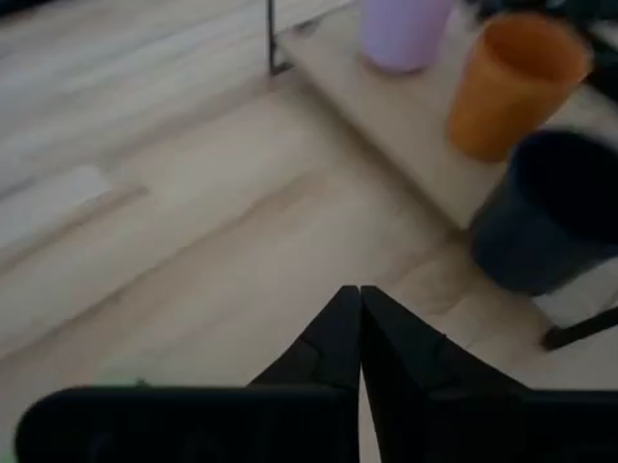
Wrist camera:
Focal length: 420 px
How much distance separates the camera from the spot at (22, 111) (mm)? ~426 mm
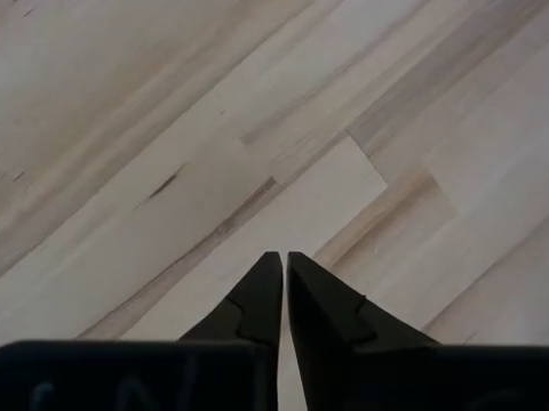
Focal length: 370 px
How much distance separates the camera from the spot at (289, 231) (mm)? ~220 mm
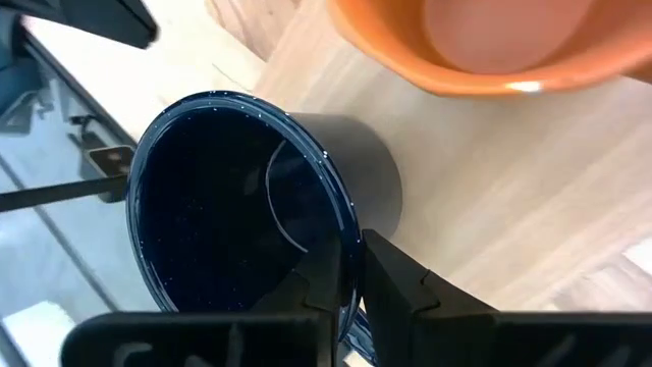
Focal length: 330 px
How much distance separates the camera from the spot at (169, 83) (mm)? ~295 mm
